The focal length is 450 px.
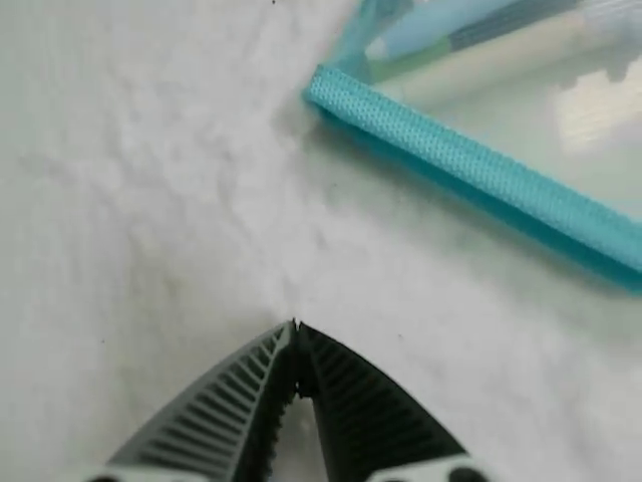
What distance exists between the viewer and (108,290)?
0.166 meters

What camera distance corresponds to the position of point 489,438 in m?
0.120

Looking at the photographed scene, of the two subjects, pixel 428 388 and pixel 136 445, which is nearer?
pixel 136 445

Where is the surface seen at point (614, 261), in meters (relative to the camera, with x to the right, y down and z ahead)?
(0.071, 0.005, 0.110)

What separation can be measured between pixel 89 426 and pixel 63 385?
1.9 centimetres

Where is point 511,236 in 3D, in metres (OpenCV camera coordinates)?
(0.052, -0.002, 0.124)

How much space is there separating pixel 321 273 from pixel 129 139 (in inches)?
3.64

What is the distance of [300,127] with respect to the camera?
149mm

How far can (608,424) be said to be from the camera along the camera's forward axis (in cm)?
11.2

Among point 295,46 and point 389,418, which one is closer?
point 389,418

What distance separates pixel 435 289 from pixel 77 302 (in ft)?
0.428

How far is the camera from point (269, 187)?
150 millimetres

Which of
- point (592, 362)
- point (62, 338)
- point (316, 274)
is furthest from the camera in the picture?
point (62, 338)

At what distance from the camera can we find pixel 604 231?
0.103 m

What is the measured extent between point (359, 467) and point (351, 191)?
0.269 ft

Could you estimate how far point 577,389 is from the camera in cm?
11.5

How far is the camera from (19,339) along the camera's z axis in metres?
0.177

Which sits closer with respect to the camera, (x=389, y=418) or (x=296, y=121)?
(x=389, y=418)

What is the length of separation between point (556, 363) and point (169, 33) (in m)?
0.170

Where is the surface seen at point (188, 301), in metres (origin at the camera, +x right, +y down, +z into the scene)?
(-0.045, 0.020, 0.154)

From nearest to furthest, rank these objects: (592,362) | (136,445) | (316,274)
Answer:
(136,445) < (592,362) < (316,274)

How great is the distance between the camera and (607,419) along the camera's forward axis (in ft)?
0.367

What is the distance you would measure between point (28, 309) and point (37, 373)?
0.98 inches
